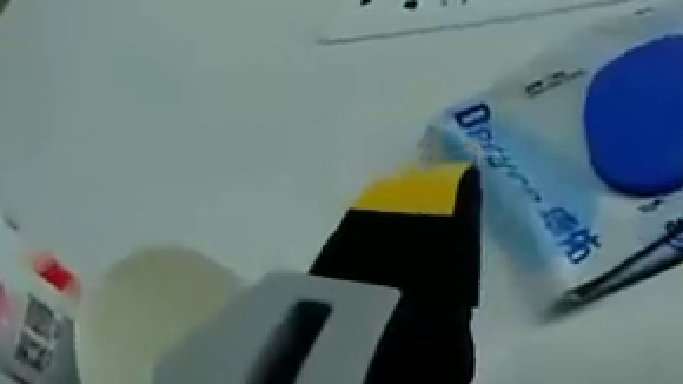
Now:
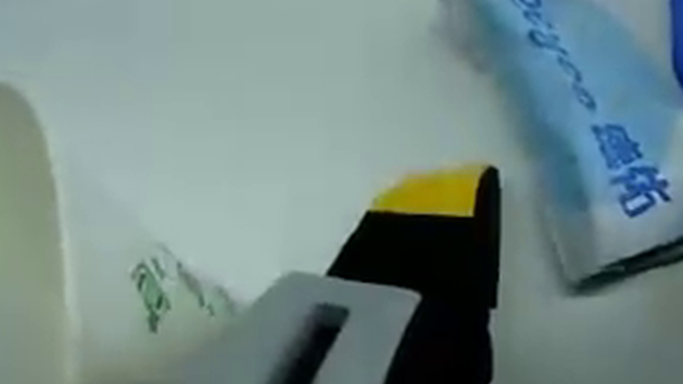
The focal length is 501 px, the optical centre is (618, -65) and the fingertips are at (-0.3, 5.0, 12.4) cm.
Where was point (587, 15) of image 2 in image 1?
[526, 139]
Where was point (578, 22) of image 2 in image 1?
[520, 145]
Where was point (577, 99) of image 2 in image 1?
[527, 196]
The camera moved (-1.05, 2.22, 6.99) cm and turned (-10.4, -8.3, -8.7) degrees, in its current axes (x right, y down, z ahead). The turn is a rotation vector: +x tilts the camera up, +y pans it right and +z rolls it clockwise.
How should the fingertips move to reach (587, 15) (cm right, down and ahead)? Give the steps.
Match in image 1: (526, 139)
Lens distortion: too large to triangulate
Estimated depth: about 16.0 cm
Right of the camera = (x - centre x) * depth / focal length = (587 - 618) * 16.0 / 501 = -1.0 cm
Down from the camera = (y - centre y) * depth / focal length = (15 - (-65)) * 16.0 / 501 = 2.6 cm
From the fingertips = (right, down, depth) - fingertips = (-1.0, 2.6, 16.0) - (-0.3, 5.0, 12.4) = (-0.7, -2.4, 3.6) cm
Between the fingers? no
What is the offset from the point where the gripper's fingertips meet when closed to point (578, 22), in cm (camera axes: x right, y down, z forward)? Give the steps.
Match in image 1: (520, 145)
Lens distortion: too large to triangulate
Estimated depth: about 15.6 cm
Right of the camera = (x - centre x) * depth / focal length = (578 - 618) * 15.6 / 501 = -1.2 cm
Down from the camera = (y - centre y) * depth / focal length = (22 - (-65)) * 15.6 / 501 = 2.7 cm
From the fingertips = (right, down, depth) - fingertips = (-1.2, 2.7, 15.6) - (-0.3, 5.0, 12.4) = (-0.9, -2.3, 3.2) cm
Between the fingers? no
